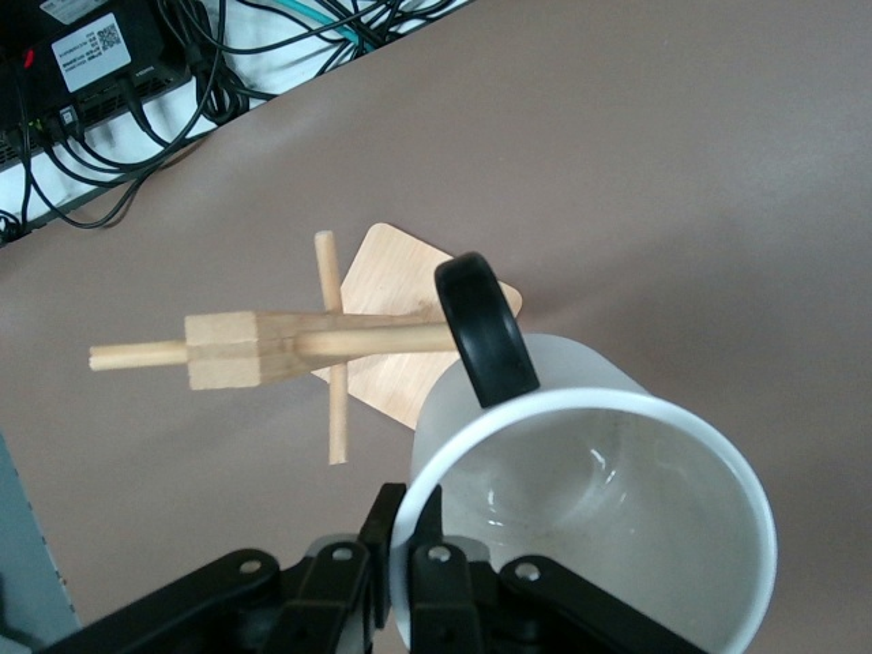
First claim: the black handle is nearer the camera than the rack peg. Second claim: the rack peg is nearer the camera than the black handle. Which is false, the first claim or the second claim?
A: the second claim
B: the first claim

A

At a constant speed, which of the black handle or the rack peg would the camera reach later if heading straight for it?
A: the black handle
B: the rack peg

B

